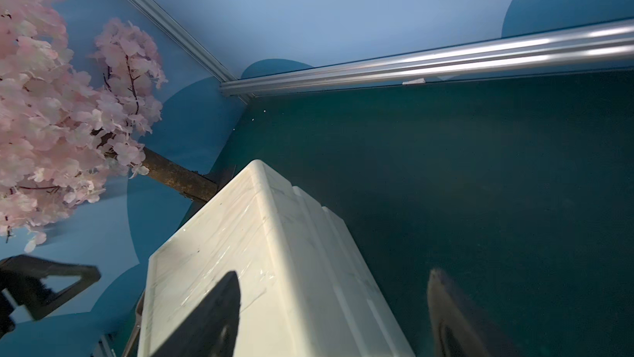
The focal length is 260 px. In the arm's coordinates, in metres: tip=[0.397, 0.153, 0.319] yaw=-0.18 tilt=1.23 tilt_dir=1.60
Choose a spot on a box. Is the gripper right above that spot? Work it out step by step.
Box: pixel (277, 284)
Spot straight below the gripper: (466, 354)
Gap right in the image ≈ -0.106 m
Gap up in the image ≈ 0.035 m
Image right, in the arm's axes = (cos(yaw), sin(yaw)) = (cos(-0.18), sin(-0.18)) = (0.984, -0.179)
Image up, in the arm's axes = (-sin(yaw), cos(yaw)) = (0.179, 0.984)
Move = gap right × image right + gap up × image up = -0.106 × (0.984, -0.179) + 0.035 × (0.179, 0.984) = (-0.098, 0.053) m
New position = tip + move = (0.397, 0.153) + (-0.098, 0.053) = (0.299, 0.206) m
Length of the move = √((-0.098)² + 0.053²) = 0.111 m
Lined up (within 0.02 m)? 0.111 ≥ 0.02, so no
